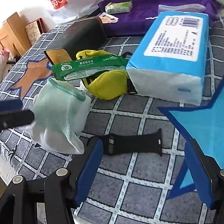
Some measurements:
### Relative to the black watch strap at (x=132, y=141), how far back does the yellow pouch at (x=109, y=84) sit?
Options: 0.039 m | 0.008 m | 0.023 m | 0.014 m
0.039 m

### Quick one: depth of the dark box at (x=78, y=37)?
Options: 0.278 m | 0.191 m
0.278 m

### Find the distance between the green tissue pack at (x=88, y=66) and the camera.
Options: 0.224 m | 0.114 m
0.224 m

### Between the blue tissue pack at (x=172, y=53) and point (x=146, y=112), which is at greater depth?
Options: the blue tissue pack at (x=172, y=53) | point (x=146, y=112)
point (x=146, y=112)

### How much farther off is point (x=178, y=106) than point (x=185, y=59)?
Options: 0.054 m | 0.035 m
0.035 m

### Between the purple cloth at (x=140, y=11) and point (x=106, y=198), which is nearer the lens?
Options: the purple cloth at (x=140, y=11) | point (x=106, y=198)
point (x=106, y=198)

### For this image, is the camera closer to point (x=158, y=119) or not, when compared with point (x=53, y=29)?
Options: No | Yes
Yes

### Need depth of point (x=54, y=34) from the camera.
Options: 1.945 m | 3.854 m | 0.496 m | 0.982 m
0.496 m

